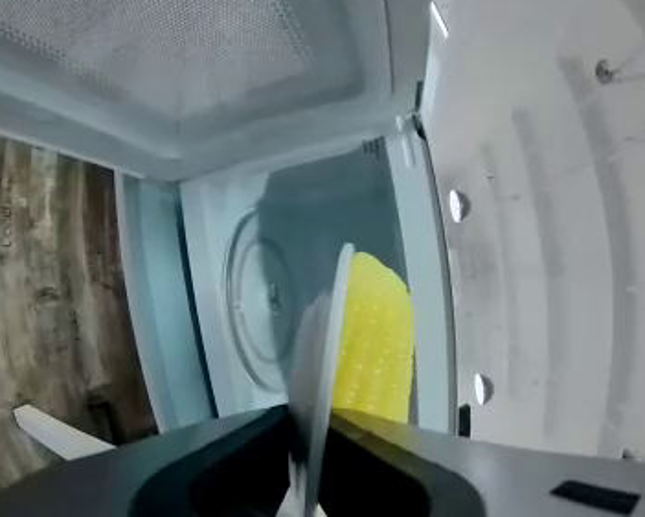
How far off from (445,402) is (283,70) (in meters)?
0.266

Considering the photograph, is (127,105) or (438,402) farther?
(438,402)

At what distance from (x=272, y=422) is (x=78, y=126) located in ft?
0.652

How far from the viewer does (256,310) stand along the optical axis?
313mm

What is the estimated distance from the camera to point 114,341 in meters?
0.813

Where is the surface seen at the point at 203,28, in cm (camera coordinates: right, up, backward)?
(-5.1, 10.4, -9.9)

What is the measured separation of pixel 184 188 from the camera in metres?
0.257

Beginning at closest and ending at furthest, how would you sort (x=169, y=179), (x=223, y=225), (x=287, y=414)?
(x=287, y=414) → (x=169, y=179) → (x=223, y=225)

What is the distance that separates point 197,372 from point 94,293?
0.827 meters

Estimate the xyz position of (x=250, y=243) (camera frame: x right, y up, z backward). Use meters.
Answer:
(-0.084, 0.018, -0.320)

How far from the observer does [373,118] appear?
20.0cm

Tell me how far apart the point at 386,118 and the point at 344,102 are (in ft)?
0.137

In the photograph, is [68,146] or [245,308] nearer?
[68,146]

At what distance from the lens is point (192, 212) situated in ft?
0.846

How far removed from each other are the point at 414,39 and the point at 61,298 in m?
1.030

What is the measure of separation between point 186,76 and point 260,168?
0.425ft

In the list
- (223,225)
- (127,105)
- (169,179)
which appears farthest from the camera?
(223,225)

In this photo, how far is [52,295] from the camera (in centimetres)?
62.1

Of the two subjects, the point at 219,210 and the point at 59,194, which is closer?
the point at 219,210

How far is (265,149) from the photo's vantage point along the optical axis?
0.738 feet

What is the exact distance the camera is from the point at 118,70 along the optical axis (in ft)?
0.344

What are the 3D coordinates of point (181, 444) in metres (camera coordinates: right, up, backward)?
(-0.042, -0.055, -0.066)

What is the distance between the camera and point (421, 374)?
8.33 inches
